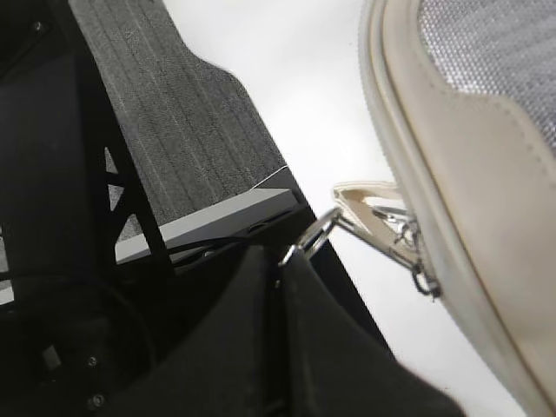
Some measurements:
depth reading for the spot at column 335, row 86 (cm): 26
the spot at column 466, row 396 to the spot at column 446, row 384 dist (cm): 1
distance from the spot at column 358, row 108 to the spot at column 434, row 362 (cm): 15
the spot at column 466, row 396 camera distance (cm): 23
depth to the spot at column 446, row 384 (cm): 23
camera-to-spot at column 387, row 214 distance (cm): 25
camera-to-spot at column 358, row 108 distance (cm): 26
